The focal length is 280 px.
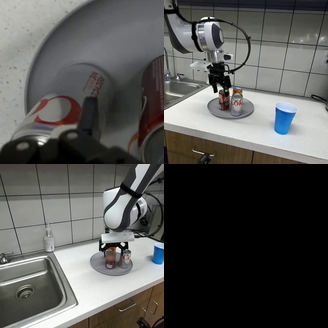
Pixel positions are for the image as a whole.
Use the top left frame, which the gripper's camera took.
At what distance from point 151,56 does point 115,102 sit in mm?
60

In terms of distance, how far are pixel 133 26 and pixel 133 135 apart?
116 millimetres

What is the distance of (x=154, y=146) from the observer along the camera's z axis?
0.160m

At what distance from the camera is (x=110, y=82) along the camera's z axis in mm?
264

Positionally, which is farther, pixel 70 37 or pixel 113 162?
pixel 70 37

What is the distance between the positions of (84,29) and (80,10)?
2.1 cm

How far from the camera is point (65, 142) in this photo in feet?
0.363

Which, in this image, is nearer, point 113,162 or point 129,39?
point 113,162

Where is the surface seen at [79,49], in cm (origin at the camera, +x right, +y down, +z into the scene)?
(-0.2, -2.9, 25.3)

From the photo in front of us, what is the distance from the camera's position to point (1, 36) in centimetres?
27.0

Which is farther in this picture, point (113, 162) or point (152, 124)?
point (152, 124)

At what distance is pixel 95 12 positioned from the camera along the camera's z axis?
0.230m

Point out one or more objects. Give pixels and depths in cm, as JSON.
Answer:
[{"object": "silver Coke can", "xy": [56, 109], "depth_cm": 19.2}]

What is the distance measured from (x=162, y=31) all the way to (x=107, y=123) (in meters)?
0.112

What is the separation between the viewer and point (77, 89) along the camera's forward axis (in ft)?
0.708

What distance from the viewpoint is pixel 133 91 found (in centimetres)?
26.3

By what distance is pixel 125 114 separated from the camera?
0.910ft

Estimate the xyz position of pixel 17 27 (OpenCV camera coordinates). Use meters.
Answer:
(-0.058, -0.049, 0.262)
